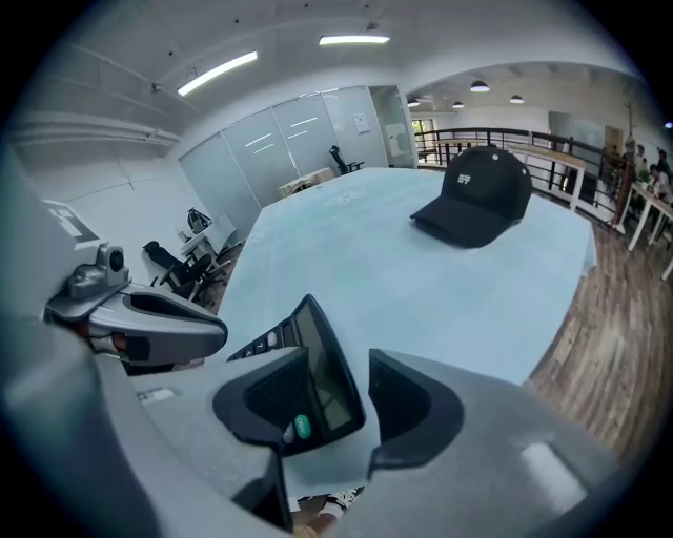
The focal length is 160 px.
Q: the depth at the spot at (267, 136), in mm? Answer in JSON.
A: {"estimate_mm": 2404}
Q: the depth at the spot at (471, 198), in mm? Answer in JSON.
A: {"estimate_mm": 194}
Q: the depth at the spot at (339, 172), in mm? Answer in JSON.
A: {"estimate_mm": 3257}
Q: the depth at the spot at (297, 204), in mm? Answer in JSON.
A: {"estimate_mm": 708}
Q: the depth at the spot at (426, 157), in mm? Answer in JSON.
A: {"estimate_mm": 3881}
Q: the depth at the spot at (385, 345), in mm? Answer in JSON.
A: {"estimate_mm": 140}
